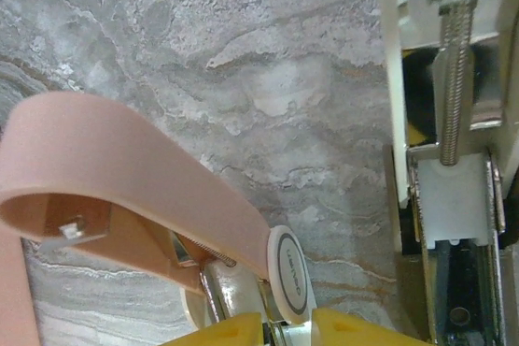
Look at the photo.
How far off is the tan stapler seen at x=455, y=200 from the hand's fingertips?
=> Around 0.051 m, I'd say.
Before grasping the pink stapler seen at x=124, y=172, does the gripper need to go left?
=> yes
